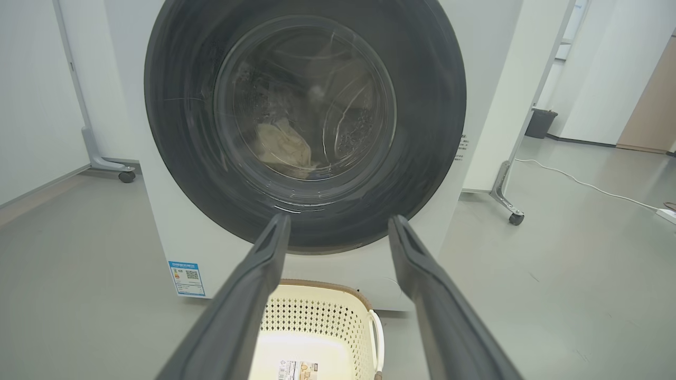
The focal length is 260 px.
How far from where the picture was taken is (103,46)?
1.00 metres

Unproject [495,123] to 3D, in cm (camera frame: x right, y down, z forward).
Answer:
(68.5, -26.8, 110.8)

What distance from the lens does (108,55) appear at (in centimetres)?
101.5

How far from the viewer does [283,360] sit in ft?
1.73

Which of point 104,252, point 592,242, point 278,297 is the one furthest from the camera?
point 592,242

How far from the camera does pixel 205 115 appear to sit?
419 millimetres

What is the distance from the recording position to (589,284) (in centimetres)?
81.6

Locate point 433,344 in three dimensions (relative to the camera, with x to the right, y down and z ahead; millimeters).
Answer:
(24, 39, 63)

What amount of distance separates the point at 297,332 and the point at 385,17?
0.62 metres

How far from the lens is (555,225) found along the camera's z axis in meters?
1.15

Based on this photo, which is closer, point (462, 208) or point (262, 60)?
point (262, 60)

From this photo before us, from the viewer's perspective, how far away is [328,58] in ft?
1.37

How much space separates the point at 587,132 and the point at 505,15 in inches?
151.47

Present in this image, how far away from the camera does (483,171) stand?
1.21 metres

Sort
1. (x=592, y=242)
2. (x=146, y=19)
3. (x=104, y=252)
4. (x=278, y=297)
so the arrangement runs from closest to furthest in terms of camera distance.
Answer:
(x=146, y=19), (x=278, y=297), (x=104, y=252), (x=592, y=242)

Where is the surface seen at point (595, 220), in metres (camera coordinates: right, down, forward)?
(1.294, 0.178, 1.241)

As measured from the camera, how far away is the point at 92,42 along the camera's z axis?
1.00 metres

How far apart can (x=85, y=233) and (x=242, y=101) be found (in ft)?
2.79

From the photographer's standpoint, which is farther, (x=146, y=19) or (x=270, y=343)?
(x=270, y=343)

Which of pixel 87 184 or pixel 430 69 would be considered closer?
pixel 430 69

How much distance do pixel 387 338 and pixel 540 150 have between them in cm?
266.4

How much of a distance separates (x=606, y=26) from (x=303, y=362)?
3.96 meters

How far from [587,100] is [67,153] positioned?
4.47 meters
